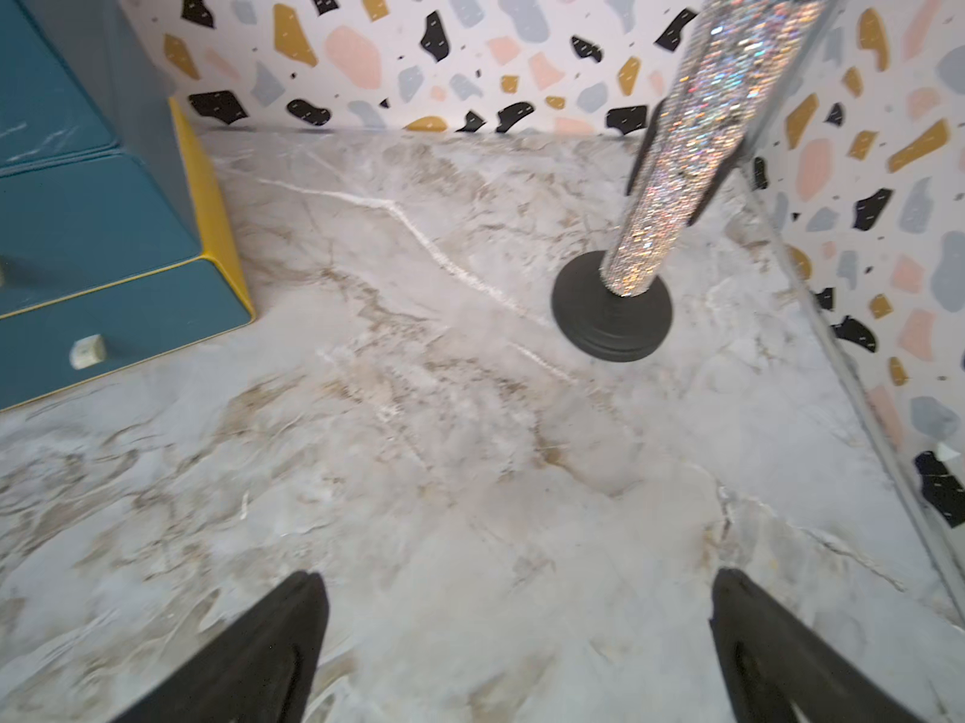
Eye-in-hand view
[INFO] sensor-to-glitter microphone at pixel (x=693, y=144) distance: 0.185 m
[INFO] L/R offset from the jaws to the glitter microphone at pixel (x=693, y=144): right 0.078 m
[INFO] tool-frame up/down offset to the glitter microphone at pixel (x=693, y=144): up 0.087 m
